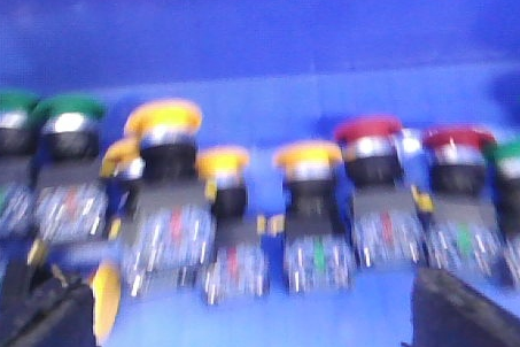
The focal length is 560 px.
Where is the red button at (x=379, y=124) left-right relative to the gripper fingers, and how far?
Right: 7.3 cm.
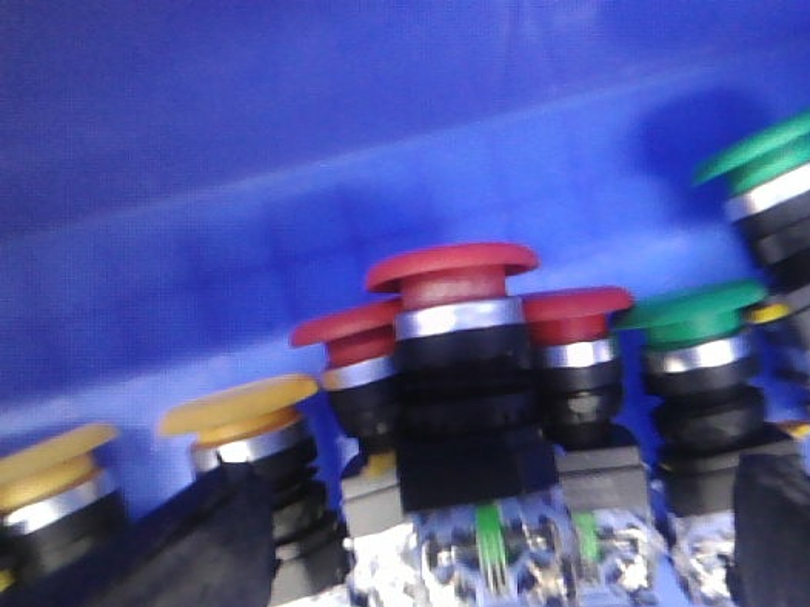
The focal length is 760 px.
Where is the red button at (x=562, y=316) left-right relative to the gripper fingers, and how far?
Right: 1.7 cm.
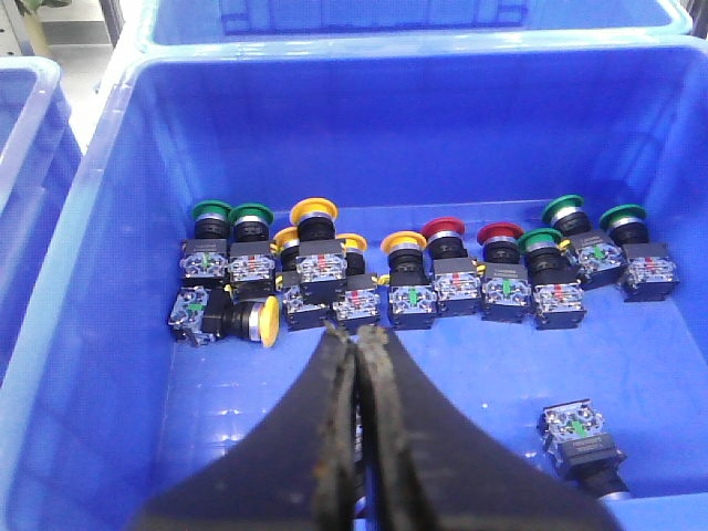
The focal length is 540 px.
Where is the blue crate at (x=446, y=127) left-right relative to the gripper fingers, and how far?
Right: 7.8 cm.
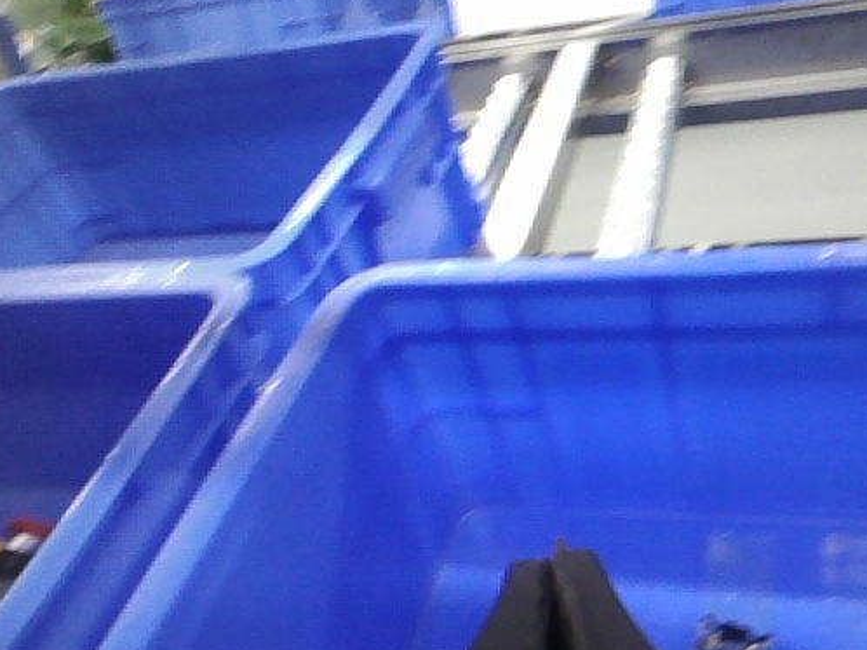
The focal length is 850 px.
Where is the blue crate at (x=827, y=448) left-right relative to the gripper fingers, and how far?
Right: 12.9 cm.
